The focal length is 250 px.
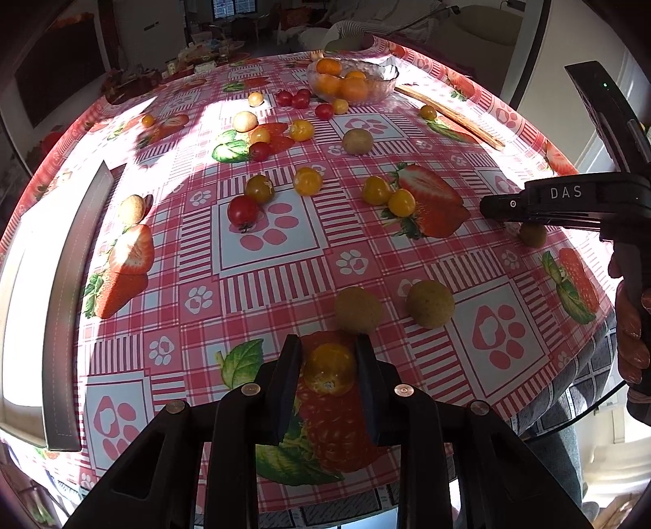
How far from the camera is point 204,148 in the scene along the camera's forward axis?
22.1cm

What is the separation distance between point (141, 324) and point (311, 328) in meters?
0.111

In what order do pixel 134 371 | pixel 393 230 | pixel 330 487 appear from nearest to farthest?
pixel 330 487 < pixel 134 371 < pixel 393 230

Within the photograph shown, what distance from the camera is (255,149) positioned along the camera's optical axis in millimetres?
191

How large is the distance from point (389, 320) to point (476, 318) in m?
0.059

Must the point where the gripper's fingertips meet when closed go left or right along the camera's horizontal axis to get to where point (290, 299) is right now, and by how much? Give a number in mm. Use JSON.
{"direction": "left", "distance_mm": 21}

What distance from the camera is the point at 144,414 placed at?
0.331 feet

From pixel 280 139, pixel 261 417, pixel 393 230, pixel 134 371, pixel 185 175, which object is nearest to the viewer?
pixel 261 417

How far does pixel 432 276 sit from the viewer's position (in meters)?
0.150

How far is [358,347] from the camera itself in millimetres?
109

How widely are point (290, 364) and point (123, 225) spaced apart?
7.95 inches

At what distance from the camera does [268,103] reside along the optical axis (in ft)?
0.907

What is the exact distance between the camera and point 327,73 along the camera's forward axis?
26.2cm

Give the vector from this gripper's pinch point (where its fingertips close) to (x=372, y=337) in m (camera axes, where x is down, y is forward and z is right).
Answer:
(-0.003, 0.001, 0.025)

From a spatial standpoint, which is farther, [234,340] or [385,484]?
[234,340]

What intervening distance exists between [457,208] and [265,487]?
0.231 meters

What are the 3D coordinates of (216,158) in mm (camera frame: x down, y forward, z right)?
(-117, 209, -109)

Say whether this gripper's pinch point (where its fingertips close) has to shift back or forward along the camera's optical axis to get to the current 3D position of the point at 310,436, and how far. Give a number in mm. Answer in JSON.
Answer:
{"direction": "back", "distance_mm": 26}

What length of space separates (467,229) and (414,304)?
0.094 m

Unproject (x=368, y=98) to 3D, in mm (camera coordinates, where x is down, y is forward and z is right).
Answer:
(-224, 254, 50)

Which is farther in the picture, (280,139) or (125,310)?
(280,139)

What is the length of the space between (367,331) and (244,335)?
65 mm

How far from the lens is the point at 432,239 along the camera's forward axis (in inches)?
6.50

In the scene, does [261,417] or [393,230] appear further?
[393,230]

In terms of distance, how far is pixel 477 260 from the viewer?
158 millimetres

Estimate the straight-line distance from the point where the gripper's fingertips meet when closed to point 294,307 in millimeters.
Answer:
27

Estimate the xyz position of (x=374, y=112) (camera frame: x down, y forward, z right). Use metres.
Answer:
(-0.208, 0.264, 0.059)
